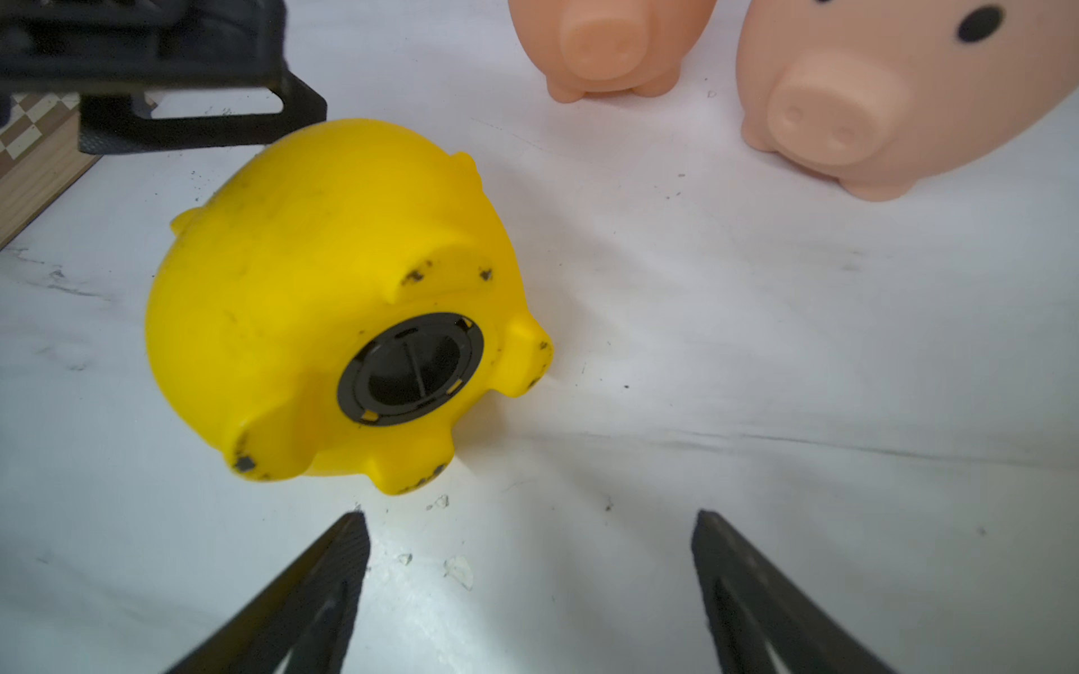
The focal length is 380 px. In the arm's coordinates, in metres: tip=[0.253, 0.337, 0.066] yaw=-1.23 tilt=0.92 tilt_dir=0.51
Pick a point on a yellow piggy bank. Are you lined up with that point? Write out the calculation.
Yellow piggy bank: at (339, 317)
Going straight down, the gripper lands at: (558, 530)
Gap right in the image ≈ -0.037 m
Gap up in the image ≈ 0.044 m
Image right, in the arm's axes = (cos(yaw), sin(yaw)) = (cos(-1.23), sin(-1.23)) = (0.334, -0.942)
Image up, in the arm's axes = (-sin(yaw), cos(yaw)) = (0.942, 0.334)
Move = gap right × image right + gap up × image up = -0.037 × (0.334, -0.942) + 0.044 × (0.942, 0.334) = (0.029, 0.050) m
Goal = tip + move = (0.253, 0.337) + (0.029, 0.050) = (0.282, 0.387) m
Distance to move = √(0.029² + 0.050²) = 0.058 m
Lined up (within 0.02 m)? 0.058 ≥ 0.02, so no
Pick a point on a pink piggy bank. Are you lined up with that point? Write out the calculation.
Pink piggy bank: at (885, 90)
Going straight down, the gripper lands at: (558, 530)
Gap right in the image ≈ 0.108 m
Gap up in the image ≈ 0.110 m
Image right, in the arm's axes = (cos(yaw), sin(yaw)) = (cos(-1.23), sin(-1.23)) = (0.334, -0.942)
Image up, in the arm's axes = (-sin(yaw), cos(yaw)) = (0.942, 0.334)
Move = gap right × image right + gap up × image up = 0.108 × (0.334, -0.942) + 0.110 × (0.942, 0.334) = (0.140, -0.065) m
Goal = tip + move = (0.253, 0.337) + (0.140, -0.065) = (0.393, 0.272) m
Distance to move = √(0.140² + (-0.065)²) = 0.154 m
Lined up (within 0.02 m)? 0.154 ≥ 0.02, so no
